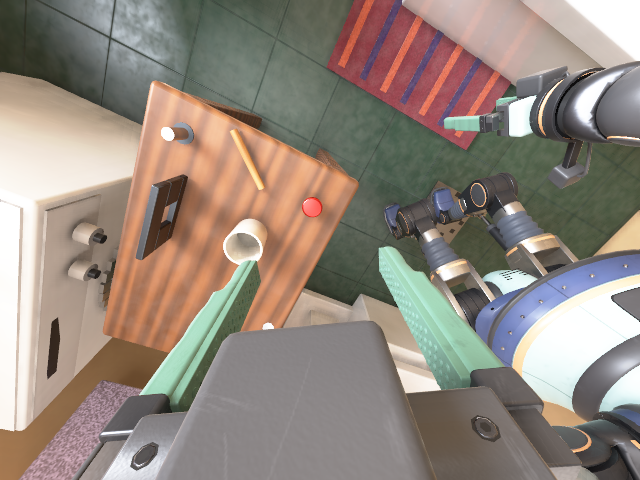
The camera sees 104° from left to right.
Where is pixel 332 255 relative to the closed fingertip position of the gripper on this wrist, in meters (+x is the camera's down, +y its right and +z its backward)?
(0.073, 0.074, -1.283)

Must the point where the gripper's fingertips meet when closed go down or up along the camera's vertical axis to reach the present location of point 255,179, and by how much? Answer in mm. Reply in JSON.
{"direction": "up", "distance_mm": 129}

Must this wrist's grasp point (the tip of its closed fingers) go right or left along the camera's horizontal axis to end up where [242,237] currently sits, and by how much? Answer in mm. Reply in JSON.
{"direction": "left", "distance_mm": 160}

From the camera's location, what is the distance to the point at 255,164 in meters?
0.47

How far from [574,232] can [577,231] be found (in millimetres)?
17

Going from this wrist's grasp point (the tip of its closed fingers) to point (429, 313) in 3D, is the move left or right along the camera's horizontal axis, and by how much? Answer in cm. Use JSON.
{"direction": "right", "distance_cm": 4.4}

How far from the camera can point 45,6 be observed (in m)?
0.96

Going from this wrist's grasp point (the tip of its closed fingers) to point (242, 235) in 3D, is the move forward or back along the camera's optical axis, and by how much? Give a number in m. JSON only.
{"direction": "forward", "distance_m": 0.348}

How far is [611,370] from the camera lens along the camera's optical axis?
369mm

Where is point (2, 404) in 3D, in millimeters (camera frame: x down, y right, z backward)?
(405, -782, -614)

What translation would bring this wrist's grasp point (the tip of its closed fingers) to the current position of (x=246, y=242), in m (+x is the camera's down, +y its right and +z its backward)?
(-0.012, -0.153, -0.354)

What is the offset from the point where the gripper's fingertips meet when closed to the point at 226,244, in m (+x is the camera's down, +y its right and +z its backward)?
(-0.009, -0.169, -0.284)

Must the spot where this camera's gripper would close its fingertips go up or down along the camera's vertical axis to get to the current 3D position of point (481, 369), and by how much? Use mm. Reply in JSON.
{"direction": "down", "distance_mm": 20}

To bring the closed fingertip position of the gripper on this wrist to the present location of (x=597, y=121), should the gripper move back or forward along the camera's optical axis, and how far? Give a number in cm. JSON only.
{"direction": "forward", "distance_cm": 6.3}

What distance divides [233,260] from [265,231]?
0.280 ft

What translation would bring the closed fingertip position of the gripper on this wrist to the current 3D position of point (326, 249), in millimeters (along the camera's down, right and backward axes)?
(38, 38, -1266)

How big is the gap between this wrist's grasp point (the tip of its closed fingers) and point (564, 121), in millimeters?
300

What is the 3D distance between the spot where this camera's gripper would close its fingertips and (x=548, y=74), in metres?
0.34

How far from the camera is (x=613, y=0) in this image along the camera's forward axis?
2.068 feet

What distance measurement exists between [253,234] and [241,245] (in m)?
0.09
